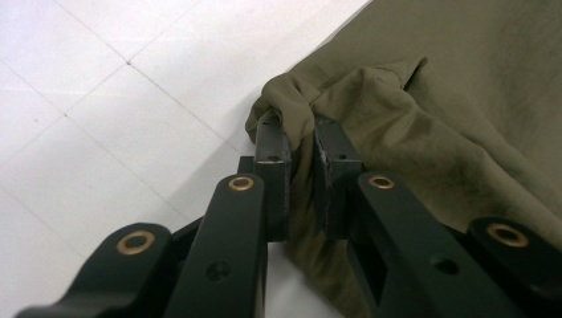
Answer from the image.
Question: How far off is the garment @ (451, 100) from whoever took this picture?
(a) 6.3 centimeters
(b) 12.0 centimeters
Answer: b

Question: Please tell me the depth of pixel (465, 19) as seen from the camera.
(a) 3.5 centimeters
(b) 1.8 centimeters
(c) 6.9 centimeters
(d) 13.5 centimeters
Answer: d

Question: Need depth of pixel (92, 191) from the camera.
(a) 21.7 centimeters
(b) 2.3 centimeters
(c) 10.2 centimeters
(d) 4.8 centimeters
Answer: c

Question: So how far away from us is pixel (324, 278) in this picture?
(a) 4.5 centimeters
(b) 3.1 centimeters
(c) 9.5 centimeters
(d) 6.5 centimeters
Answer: c

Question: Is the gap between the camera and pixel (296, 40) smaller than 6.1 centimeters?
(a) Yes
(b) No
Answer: b

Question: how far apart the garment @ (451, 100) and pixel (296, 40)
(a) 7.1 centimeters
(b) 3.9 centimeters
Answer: a

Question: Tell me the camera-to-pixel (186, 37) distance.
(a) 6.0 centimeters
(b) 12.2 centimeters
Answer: b

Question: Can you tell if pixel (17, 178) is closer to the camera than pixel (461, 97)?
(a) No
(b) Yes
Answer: b

